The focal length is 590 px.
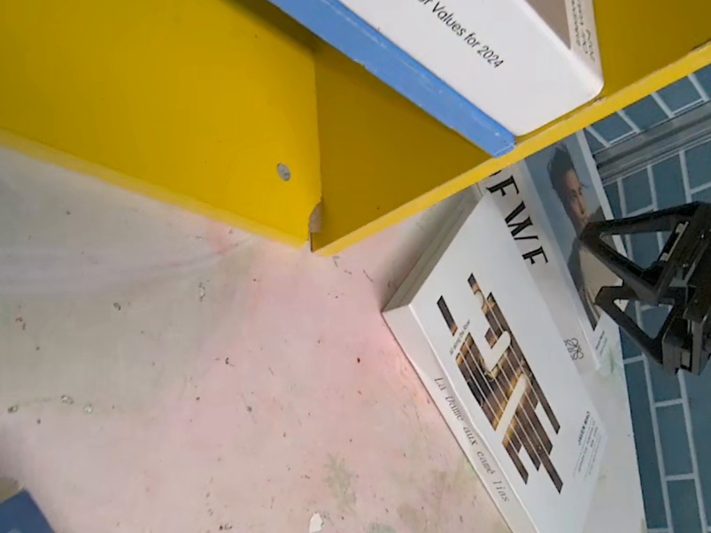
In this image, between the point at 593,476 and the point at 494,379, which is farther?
the point at 593,476

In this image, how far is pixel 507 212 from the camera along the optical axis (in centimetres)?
56.8

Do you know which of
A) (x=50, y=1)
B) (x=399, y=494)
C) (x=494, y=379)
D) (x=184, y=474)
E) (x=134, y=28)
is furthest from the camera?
(x=494, y=379)

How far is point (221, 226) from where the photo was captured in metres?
0.34

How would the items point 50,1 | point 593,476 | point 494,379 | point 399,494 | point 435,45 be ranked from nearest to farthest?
point 435,45 < point 50,1 < point 399,494 < point 494,379 < point 593,476

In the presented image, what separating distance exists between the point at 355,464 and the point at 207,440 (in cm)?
10.6

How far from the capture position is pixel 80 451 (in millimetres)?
247

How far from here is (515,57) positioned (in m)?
0.25

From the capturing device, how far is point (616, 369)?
71.5 centimetres

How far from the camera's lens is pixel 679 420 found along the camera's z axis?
743 mm

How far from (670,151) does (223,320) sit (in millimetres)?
724

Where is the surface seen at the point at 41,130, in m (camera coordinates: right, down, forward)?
(-0.133, -0.050, 0.275)

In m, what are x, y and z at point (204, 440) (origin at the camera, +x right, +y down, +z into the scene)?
(-0.076, 0.083, 0.290)

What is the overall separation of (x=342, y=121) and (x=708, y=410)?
618mm

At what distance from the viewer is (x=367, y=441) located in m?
0.37

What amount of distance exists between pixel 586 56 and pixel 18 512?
0.886 ft

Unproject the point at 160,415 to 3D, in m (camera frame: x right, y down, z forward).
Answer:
(-0.093, 0.068, 0.278)

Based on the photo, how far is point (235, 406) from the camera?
0.31 meters

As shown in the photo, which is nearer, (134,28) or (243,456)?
(243,456)

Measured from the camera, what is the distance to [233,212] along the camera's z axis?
33.6cm

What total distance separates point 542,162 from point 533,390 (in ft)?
0.68

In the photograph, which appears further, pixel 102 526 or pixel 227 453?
pixel 227 453

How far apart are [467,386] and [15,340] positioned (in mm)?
292
